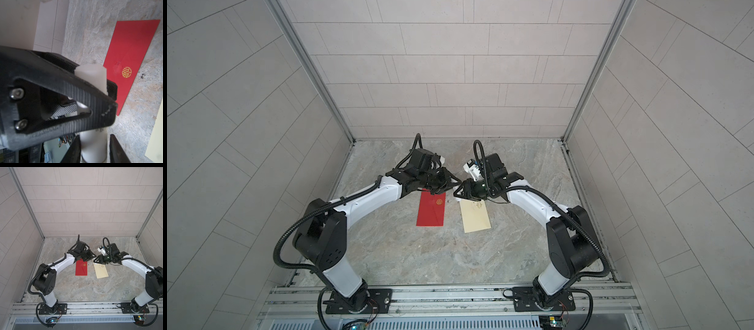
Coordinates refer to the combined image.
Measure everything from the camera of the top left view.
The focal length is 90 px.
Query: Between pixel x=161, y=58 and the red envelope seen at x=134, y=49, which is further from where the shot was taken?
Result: red envelope seen at x=134, y=49
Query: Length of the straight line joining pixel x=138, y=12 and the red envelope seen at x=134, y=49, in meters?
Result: 0.080
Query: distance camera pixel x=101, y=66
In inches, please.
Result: 2.4
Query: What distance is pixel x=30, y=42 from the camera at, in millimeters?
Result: 105
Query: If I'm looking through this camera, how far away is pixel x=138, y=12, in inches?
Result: 8.2
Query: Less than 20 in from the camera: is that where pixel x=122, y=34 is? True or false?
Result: True.
